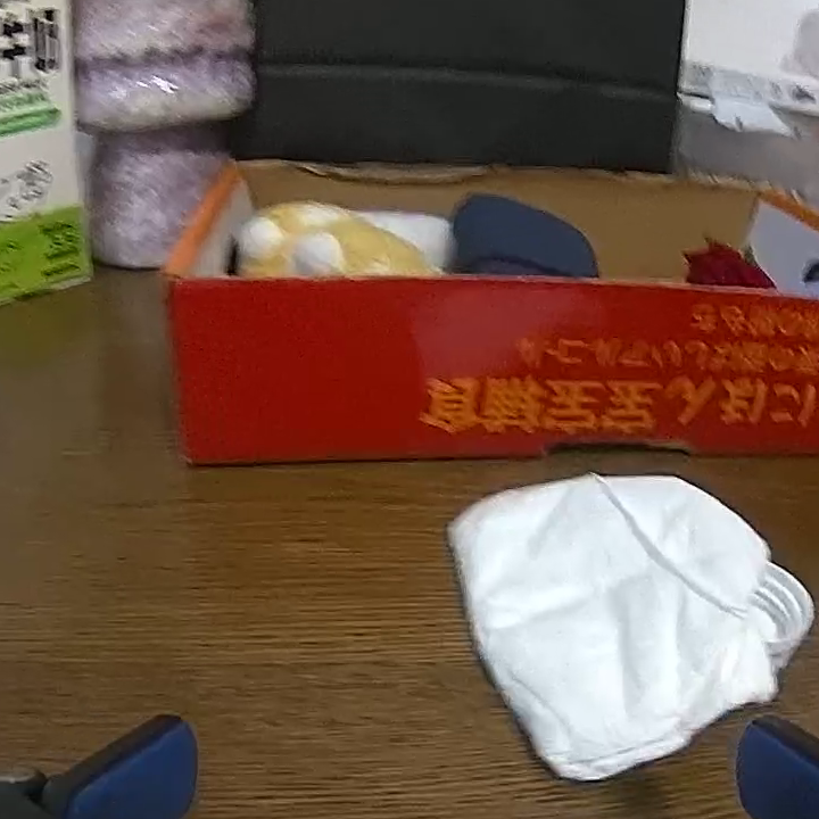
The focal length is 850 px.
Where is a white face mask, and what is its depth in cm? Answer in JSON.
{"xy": [627, 610], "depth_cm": 21.0}
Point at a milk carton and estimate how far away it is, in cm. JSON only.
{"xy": [1, 3], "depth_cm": 36.0}
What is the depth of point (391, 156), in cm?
47.9
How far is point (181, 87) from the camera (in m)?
0.435
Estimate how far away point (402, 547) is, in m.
0.267
